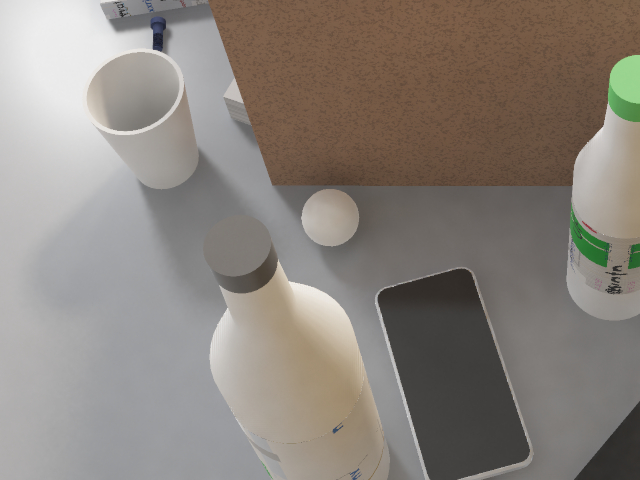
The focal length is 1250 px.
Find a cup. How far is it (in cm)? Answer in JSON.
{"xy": [139, 104], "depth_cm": 90.9}
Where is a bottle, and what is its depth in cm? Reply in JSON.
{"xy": [290, 365], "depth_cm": 60.1}
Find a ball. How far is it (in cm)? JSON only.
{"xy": [330, 217], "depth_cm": 84.5}
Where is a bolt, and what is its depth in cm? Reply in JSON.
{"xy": [158, 32], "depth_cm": 97.7}
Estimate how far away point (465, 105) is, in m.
0.795
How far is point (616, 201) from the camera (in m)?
0.694
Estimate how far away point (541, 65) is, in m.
0.751
